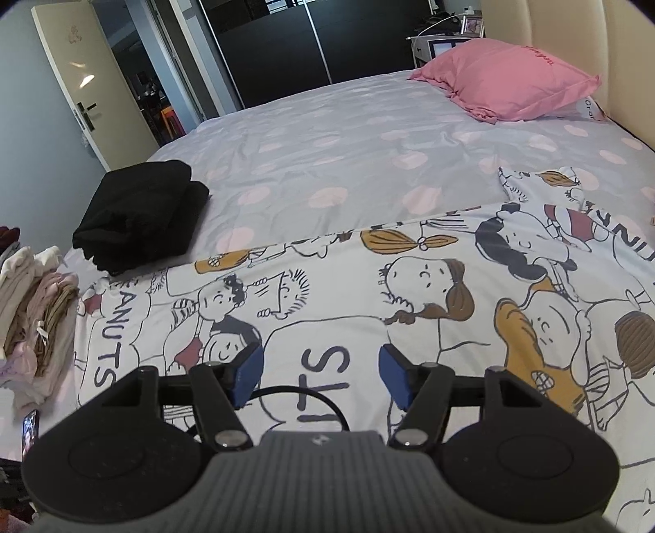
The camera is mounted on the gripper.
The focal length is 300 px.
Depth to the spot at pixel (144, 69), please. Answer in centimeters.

The spot at pixel (144, 69) is at a depth of 286.5 cm.

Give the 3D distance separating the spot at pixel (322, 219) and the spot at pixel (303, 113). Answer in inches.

The straight-line distance between the spot at pixel (322, 219) and the spot at pixel (303, 113) is 29.2 in.

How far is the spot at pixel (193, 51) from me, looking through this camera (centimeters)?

The camera is separated from the spot at pixel (193, 51) by 180.5 cm.

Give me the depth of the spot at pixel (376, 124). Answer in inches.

Along the camera's viewing axis, the spot at pixel (376, 124) is 30.2 in out.

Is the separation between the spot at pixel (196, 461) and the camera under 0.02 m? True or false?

False.

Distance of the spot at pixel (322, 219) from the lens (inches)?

The spot at pixel (322, 219) is at a depth of 19.9 in.

